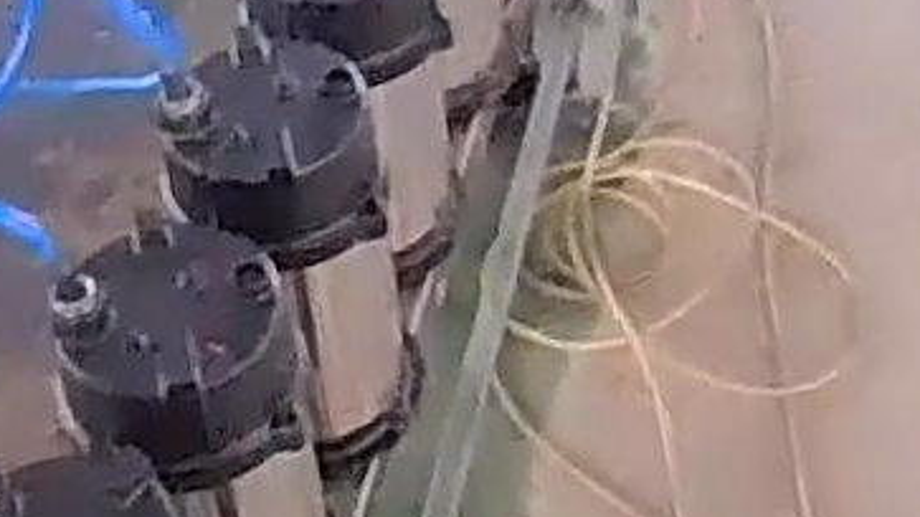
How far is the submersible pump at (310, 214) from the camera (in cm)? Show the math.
Opposite edges: (261, 36), (336, 464)
Real span ≈ 25.5 cm
Span in the image = √((336 − 261)² + (464 − 36)²) = 435 px
Focal length ≈ 1580 px
Distance from the camera = focal length × real span ÷ span in the image = 1580 × 25.5 ÷ 435 = 92.6 cm
